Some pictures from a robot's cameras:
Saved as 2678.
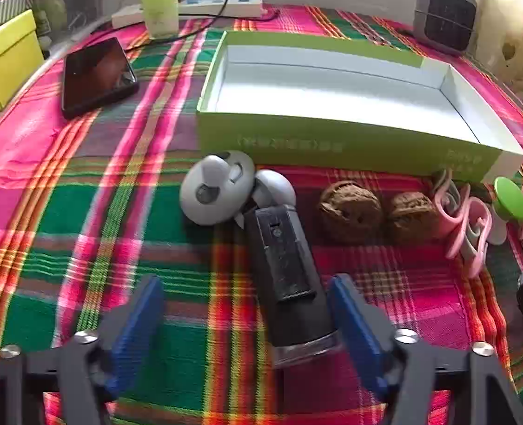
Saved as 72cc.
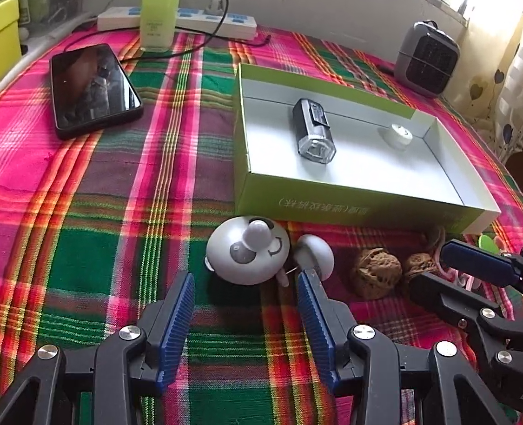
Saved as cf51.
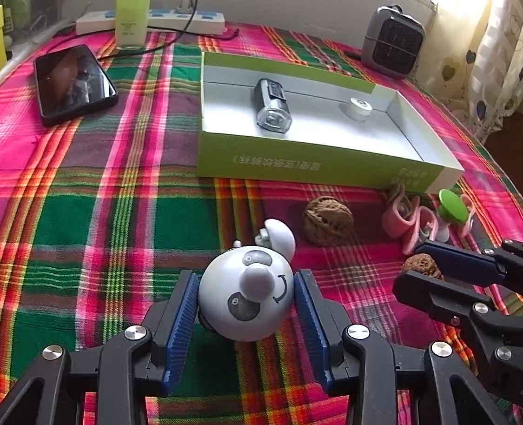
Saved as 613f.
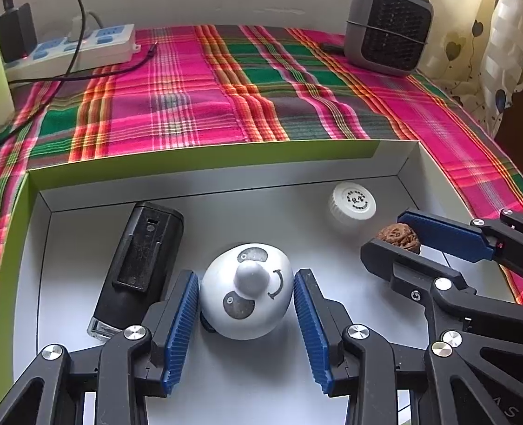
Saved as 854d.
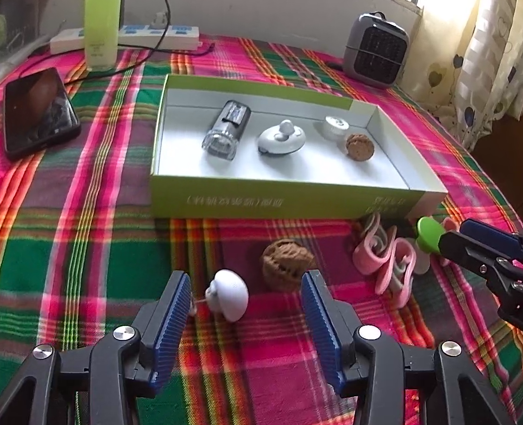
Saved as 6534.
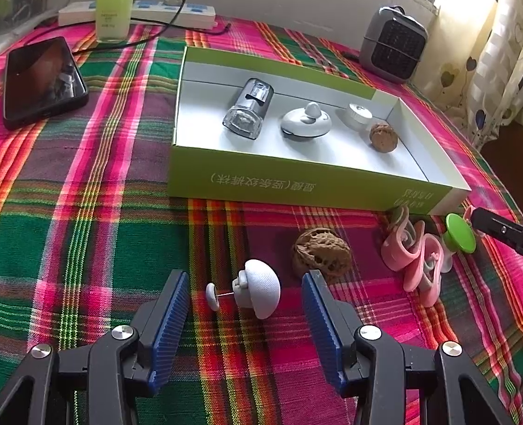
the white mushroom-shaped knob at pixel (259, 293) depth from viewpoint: 0.111 m
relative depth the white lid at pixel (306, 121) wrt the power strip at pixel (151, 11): -0.113 m
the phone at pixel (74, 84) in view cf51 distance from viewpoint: 0.211 m
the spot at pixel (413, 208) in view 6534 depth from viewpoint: 0.200 m
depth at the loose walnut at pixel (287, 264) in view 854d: 0.146 m
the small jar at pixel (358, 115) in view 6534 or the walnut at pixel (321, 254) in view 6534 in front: The walnut
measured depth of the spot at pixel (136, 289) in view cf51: 0.128 m
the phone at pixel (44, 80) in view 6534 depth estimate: 0.173 m
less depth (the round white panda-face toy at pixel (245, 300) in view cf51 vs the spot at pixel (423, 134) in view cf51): The round white panda-face toy at pixel (245, 300) in view cf51
